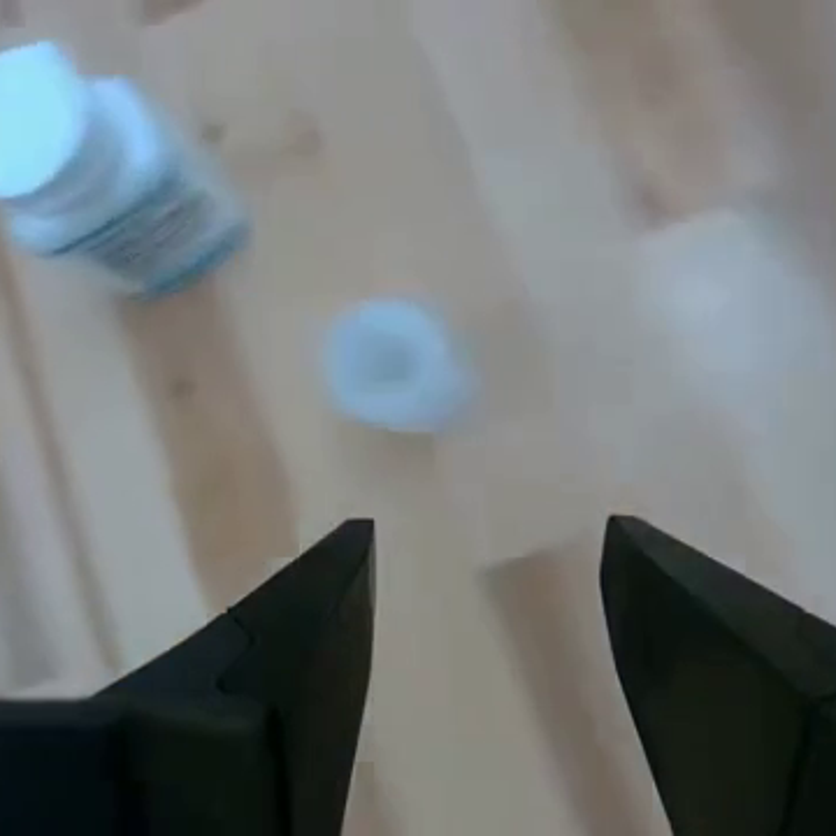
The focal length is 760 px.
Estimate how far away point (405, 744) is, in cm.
24.1
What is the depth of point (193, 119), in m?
0.272
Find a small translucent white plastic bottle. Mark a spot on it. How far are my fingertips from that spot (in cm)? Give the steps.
Where the fingertips would meet: at (494, 553), depth ~ 10.9 cm
Small translucent white plastic bottle: at (110, 193), depth ~ 20.7 cm
Ahead = object depth - fingertip depth = 20.7 - 10.9 = 9.8 cm
Right of the fingertips ~ -9.6 cm
Down from the fingertips ~ -8.2 cm
Total distance = sqrt(ahead**2 + right**2 + down**2) = sqrt(9.8**2 + (-9.6)**2 + (-8.2)**2) = 16.0 cm
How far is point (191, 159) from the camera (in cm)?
23.3
